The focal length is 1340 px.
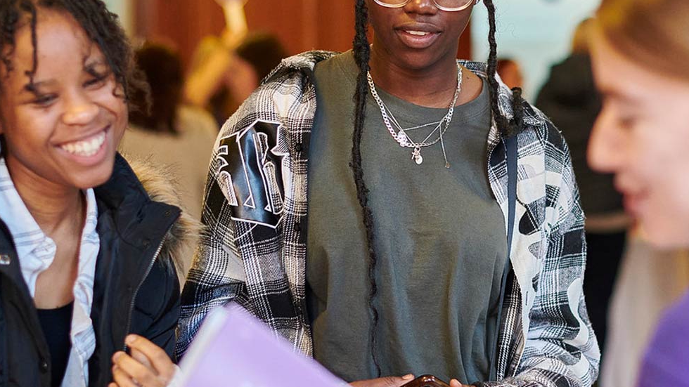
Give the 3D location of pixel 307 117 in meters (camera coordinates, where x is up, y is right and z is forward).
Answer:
(0.12, -0.06, 2.18)

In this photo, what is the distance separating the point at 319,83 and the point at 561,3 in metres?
5.95

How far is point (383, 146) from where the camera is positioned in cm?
216

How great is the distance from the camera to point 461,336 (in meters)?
2.10

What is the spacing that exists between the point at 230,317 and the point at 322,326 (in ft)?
3.25

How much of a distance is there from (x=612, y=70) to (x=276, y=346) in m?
0.39

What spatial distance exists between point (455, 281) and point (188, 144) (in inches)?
119

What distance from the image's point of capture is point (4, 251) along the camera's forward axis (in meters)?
1.81

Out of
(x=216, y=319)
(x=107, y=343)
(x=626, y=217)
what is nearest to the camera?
(x=216, y=319)

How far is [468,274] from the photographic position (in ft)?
6.84

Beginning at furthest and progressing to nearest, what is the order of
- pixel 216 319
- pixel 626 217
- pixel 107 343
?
pixel 626 217
pixel 107 343
pixel 216 319

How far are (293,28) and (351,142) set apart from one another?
5234mm

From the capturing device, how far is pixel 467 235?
2.10 m

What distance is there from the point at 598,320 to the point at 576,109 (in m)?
0.96

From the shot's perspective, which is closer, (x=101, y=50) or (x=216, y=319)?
(x=216, y=319)

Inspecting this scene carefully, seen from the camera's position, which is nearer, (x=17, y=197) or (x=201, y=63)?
(x=17, y=197)

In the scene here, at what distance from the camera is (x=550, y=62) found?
7.88 meters

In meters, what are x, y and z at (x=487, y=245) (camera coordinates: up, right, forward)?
(-0.08, 0.23, 2.11)

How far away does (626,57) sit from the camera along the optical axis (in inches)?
46.5

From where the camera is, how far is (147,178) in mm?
2069

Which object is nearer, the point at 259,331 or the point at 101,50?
the point at 259,331

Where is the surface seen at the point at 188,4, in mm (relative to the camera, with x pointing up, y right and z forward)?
(959, -790, 6874)

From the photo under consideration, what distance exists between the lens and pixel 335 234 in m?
2.10
